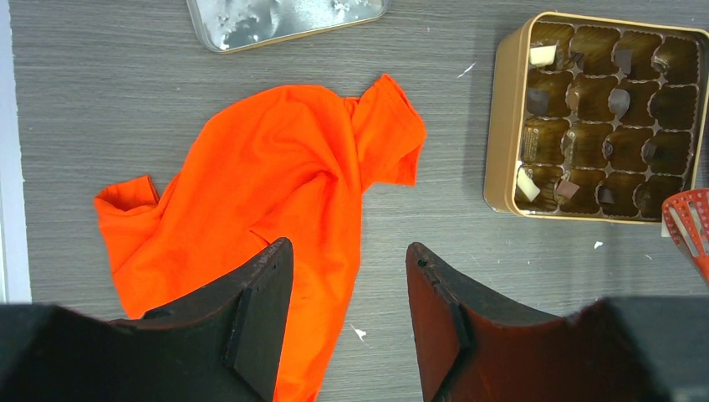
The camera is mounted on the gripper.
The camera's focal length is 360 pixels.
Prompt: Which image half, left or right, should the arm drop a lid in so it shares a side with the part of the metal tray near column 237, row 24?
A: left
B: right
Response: A

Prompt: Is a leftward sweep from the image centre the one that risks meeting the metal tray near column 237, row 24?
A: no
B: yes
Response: B

